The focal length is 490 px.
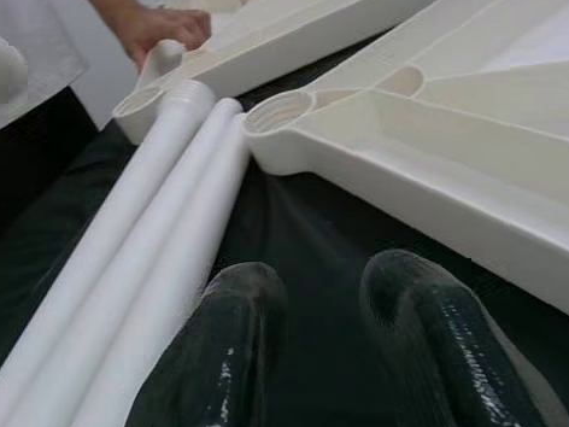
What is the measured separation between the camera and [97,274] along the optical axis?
0.22m

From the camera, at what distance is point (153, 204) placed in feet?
0.76

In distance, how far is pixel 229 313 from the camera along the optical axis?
7.1 centimetres

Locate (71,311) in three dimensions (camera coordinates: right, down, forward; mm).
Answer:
(-92, 42, 207)

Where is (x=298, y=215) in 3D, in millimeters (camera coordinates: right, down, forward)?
(7, 1, 232)

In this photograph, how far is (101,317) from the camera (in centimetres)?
19.0

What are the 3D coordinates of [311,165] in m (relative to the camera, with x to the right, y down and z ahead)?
(0.014, -0.023, 0.243)

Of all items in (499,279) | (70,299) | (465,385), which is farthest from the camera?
(70,299)

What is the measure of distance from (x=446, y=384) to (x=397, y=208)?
4.79 inches

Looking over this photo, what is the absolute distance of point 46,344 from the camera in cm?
19.5

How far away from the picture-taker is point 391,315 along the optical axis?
0.267 feet

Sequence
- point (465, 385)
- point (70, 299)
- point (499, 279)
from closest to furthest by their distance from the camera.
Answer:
point (465, 385), point (499, 279), point (70, 299)

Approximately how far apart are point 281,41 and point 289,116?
0.12 meters

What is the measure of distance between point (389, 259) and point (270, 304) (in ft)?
0.09

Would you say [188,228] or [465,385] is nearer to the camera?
[465,385]

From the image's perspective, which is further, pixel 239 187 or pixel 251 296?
pixel 239 187

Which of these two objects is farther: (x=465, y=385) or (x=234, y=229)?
(x=234, y=229)

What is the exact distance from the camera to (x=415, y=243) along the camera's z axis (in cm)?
17.6

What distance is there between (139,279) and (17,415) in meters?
0.07

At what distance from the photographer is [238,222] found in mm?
247

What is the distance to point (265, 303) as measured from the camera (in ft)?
0.26

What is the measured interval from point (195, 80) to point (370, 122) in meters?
0.17

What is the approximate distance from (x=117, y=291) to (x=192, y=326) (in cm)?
14.0
